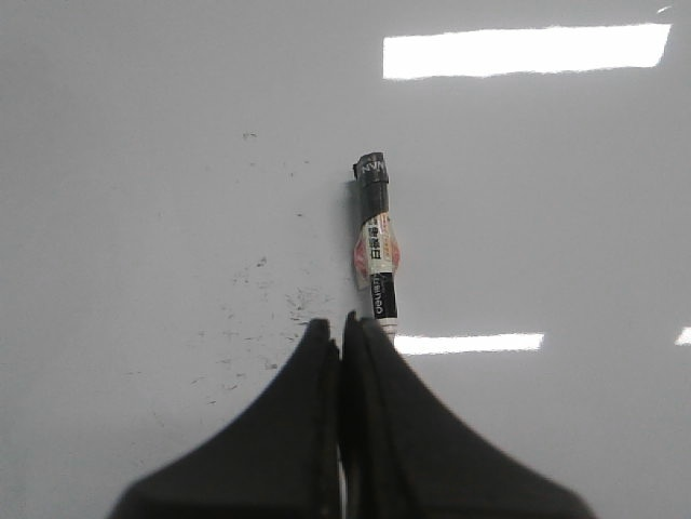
(1) What depth would a depth sensor at the camera report for the spot at 502,87?
Solution: Relative to the camera, the spot at 502,87 sits at a depth of 38.8 centimetres.
(2) At what distance from the camera does the spot at 622,455 appear?
Solution: From the lens, the spot at 622,455 is about 32.5 centimetres away.
(3) Where along the depth axis is the spot at 542,184, counting from the camera?
Solution: The spot at 542,184 is at a depth of 36.9 centimetres.
(4) Looking at this photo, what's the depth of the spot at 558,297?
Solution: The distance from the camera to the spot at 558,297 is 35.0 centimetres.
(5) Could you estimate how far the spot at 31,135 is from the camera?
Solution: The spot at 31,135 lies at roughly 37.0 centimetres from the camera.
(6) What distance is there between the spot at 558,297 and the spot at 31,135?
Solution: In the real scene, the spot at 558,297 and the spot at 31,135 are separated by 37.4 centimetres, point to point.
